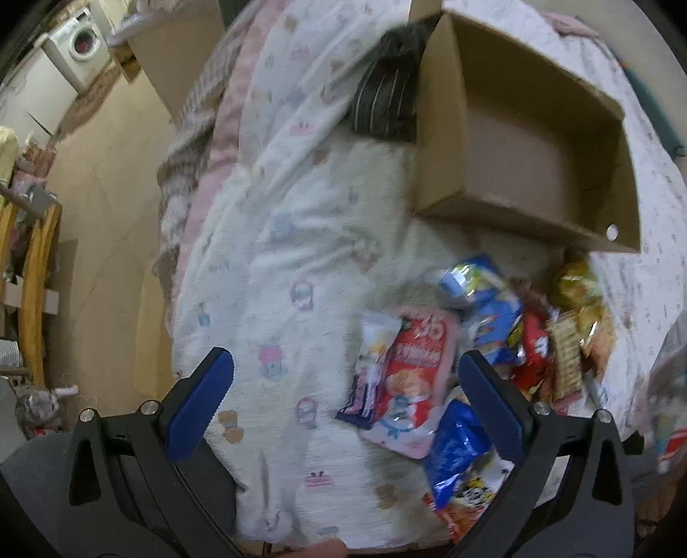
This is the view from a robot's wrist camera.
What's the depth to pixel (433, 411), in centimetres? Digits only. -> 16
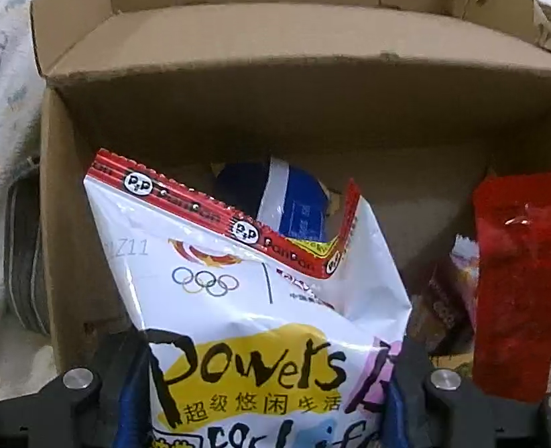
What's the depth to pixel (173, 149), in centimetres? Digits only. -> 19
